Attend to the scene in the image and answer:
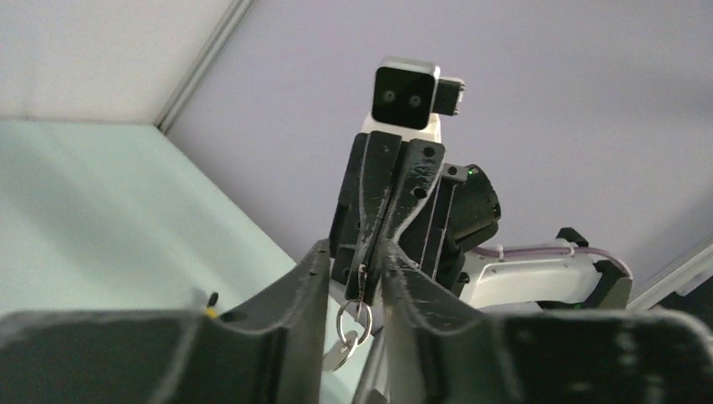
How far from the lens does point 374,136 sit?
0.228 metres

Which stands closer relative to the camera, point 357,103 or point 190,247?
point 190,247

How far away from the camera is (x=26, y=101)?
1.851 ft

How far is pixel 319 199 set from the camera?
2.748 feet

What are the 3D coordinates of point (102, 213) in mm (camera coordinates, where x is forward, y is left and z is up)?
(541, 387, -16)

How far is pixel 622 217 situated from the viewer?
28.21 inches

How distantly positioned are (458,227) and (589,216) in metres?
0.577

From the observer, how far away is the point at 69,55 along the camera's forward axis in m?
0.568

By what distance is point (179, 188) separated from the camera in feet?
2.375

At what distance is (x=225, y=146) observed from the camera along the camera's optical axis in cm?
86.6

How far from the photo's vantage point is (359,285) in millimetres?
145

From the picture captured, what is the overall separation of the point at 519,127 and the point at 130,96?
2.602 feet

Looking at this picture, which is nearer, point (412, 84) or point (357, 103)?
point (412, 84)

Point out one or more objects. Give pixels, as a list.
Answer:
- key ring (353,316)

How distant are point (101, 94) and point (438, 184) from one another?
28.07 inches

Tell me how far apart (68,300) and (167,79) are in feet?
1.773

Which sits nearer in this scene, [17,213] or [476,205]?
[476,205]

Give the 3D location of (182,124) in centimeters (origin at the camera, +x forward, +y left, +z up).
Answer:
(88.0, 43.1, 19.1)
